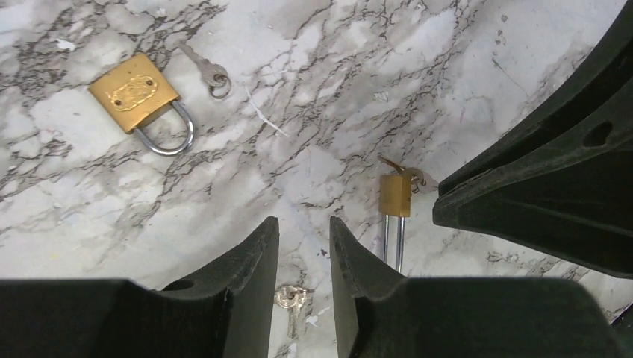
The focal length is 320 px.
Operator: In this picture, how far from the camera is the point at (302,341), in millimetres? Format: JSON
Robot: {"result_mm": 217}
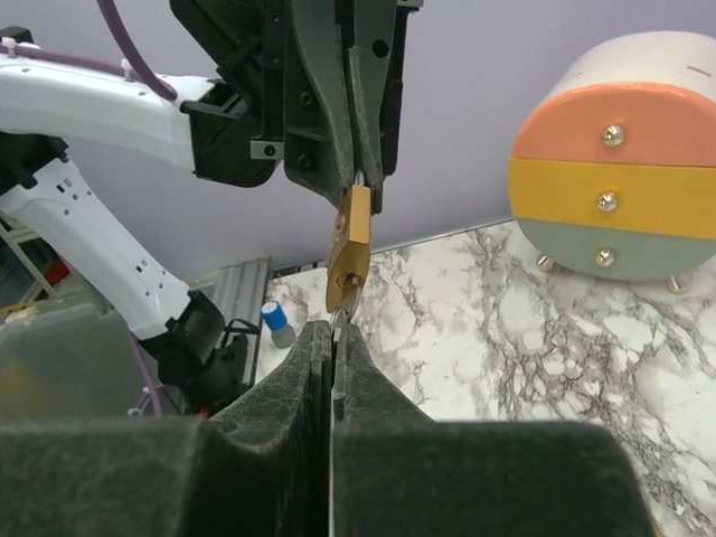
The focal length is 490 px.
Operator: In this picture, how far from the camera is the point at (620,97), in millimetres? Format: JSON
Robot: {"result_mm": 461}
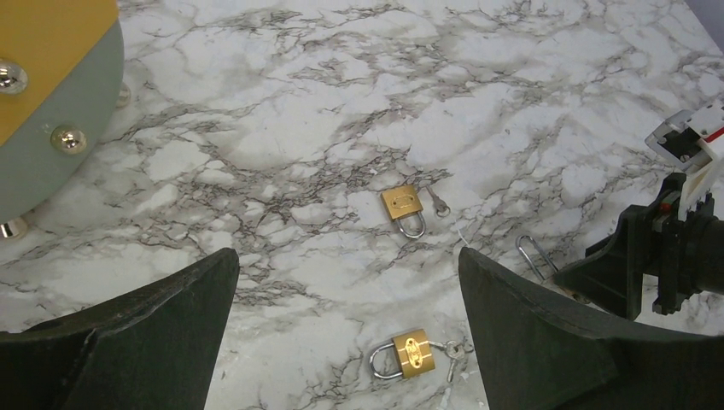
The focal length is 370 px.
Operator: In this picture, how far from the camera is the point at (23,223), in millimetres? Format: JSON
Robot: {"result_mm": 319}
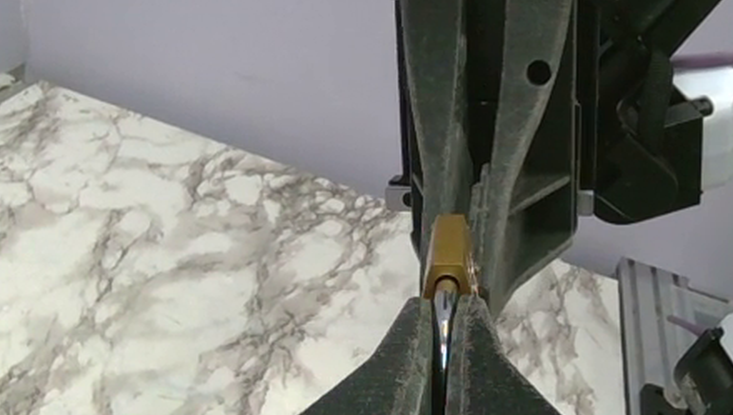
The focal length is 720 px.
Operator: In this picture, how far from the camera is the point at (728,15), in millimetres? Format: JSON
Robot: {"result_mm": 671}
